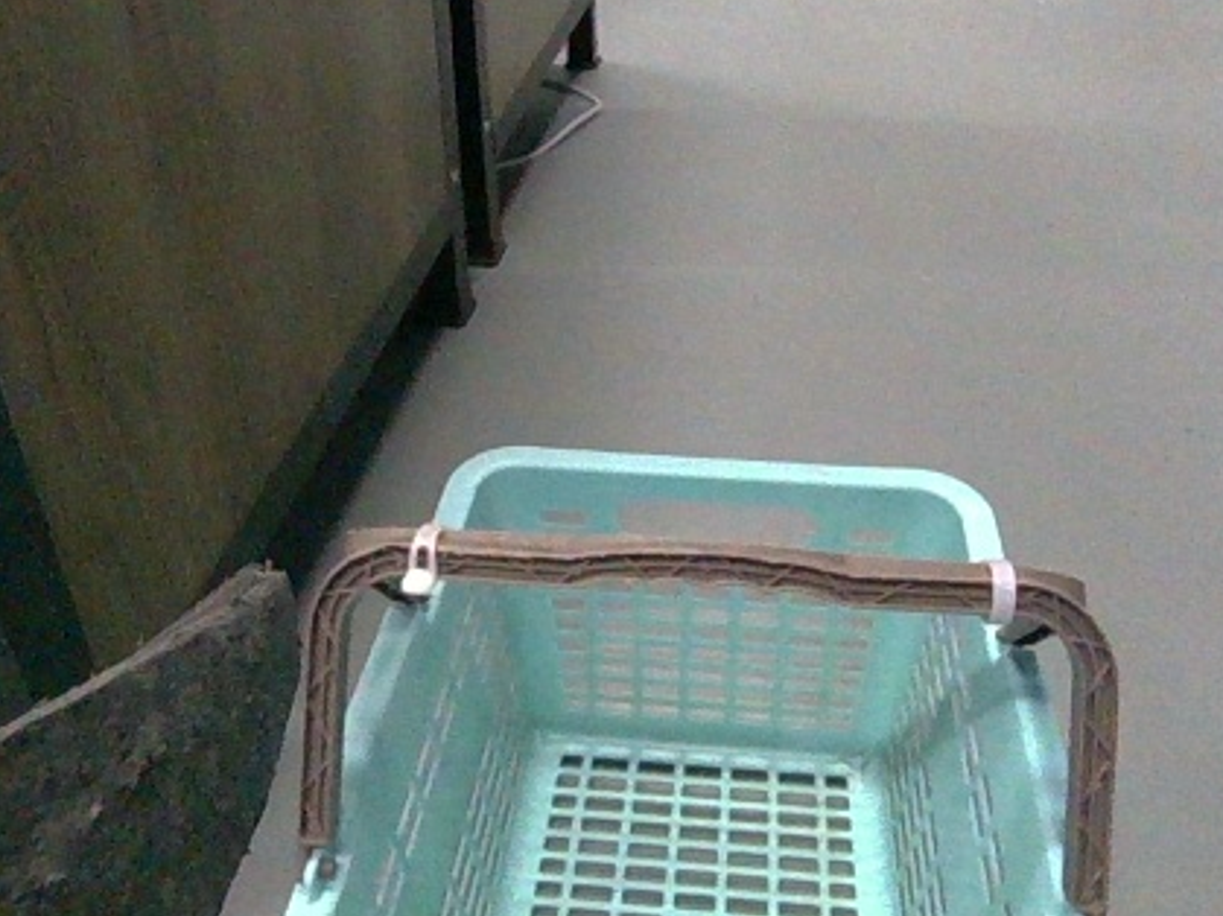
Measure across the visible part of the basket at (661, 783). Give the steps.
Real size ≈ 28.0 cm
Opposite edges: (307, 740), (1110, 740)
Size in the image = 1110 - 307 = 803 px
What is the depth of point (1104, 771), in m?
0.40
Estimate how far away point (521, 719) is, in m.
0.66
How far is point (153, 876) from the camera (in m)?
0.08
